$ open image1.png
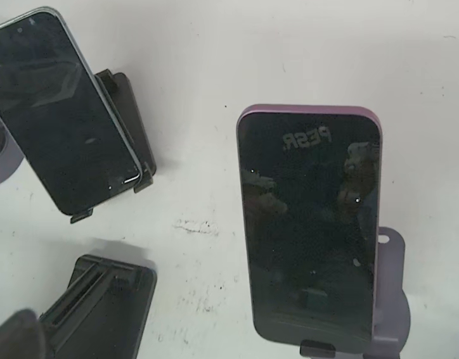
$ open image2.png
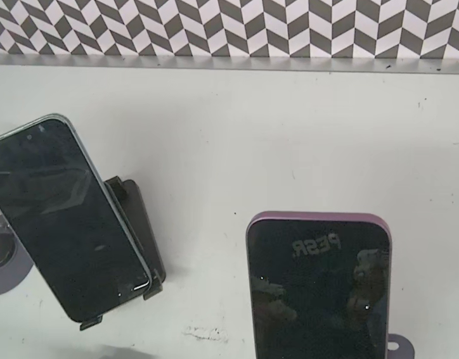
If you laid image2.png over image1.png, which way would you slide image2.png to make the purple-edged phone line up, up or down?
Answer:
up
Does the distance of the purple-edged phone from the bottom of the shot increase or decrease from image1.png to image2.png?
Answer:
decrease
